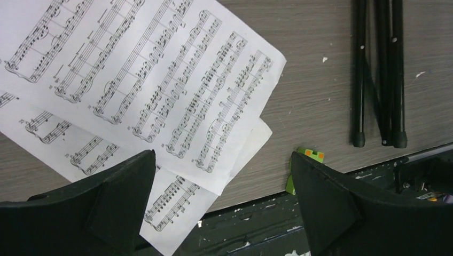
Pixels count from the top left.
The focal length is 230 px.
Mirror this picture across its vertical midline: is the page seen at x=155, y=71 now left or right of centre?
Right

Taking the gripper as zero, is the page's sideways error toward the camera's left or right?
Left

